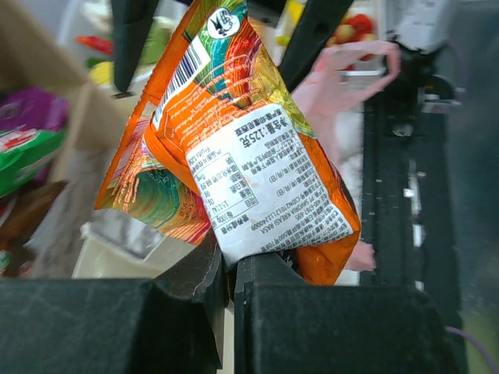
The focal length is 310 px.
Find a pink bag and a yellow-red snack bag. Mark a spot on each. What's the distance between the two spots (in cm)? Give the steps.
Pink bag: pixel (321, 97), depth ≈ 47.1 cm
Yellow-red snack bag: pixel (228, 128), depth ≈ 10.1 cm
Gap across the image ≈ 17.0 cm
Depth gap = 47.1 - 10.1 = 37.0 cm
Distance = √(gap across the image² + depth gap²) = √(17.0² + 37.0²) = 40.7 cm
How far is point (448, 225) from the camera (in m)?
0.518
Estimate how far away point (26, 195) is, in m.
0.360
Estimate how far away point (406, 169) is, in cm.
56.9
